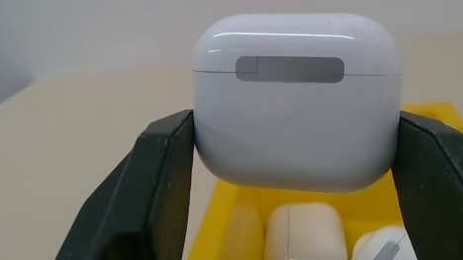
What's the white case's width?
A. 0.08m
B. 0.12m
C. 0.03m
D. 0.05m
D. 0.05m
